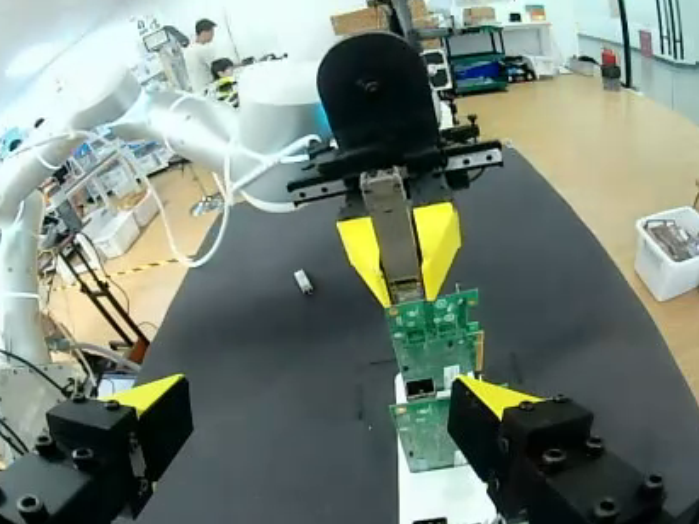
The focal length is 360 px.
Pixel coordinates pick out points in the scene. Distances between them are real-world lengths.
direct distance the point at (488, 356)–the point at (237, 53): 13.9 ft
depth of the point at (488, 356): 1.1 ft
the point at (162, 167)/the point at (237, 53) farther from lens: the point at (162, 167)
closer: the point at (533, 300) or the point at (148, 157): the point at (533, 300)
range to the point at (361, 358): 1.3 ft
Euclidean distance the point at (424, 19) to the point at (533, 300): 11.7 ft
